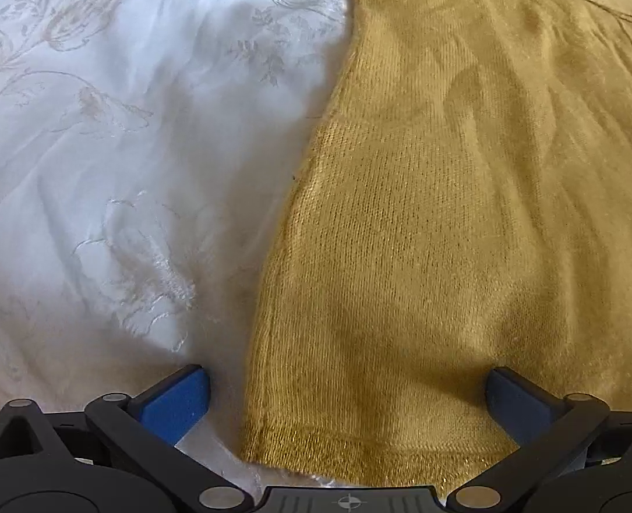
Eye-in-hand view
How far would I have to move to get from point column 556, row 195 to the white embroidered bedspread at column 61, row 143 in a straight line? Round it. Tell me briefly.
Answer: They're about 19 cm apart.
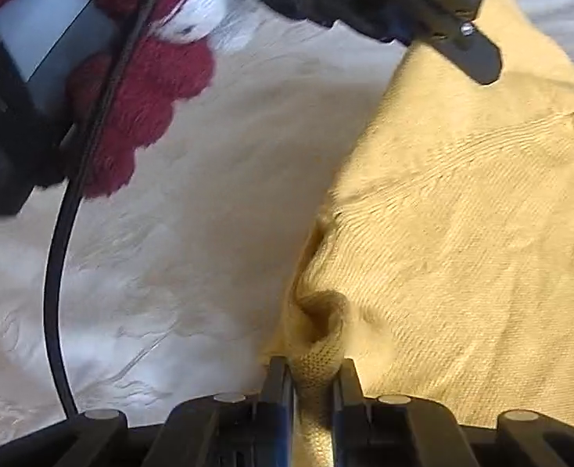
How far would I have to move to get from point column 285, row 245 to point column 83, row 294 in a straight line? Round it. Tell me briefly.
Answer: They're about 13 cm apart.
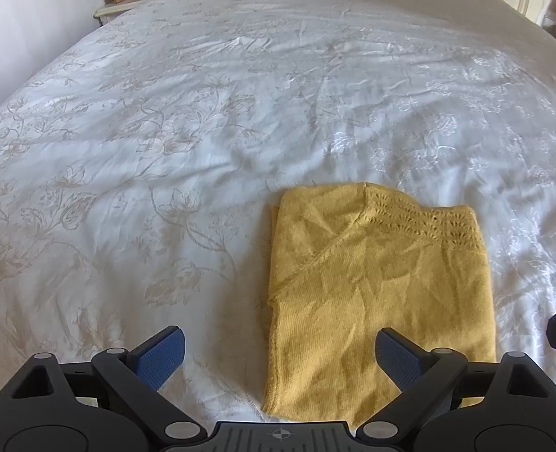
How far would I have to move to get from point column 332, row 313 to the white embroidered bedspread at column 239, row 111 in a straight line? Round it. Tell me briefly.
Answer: They're about 32 cm apart.
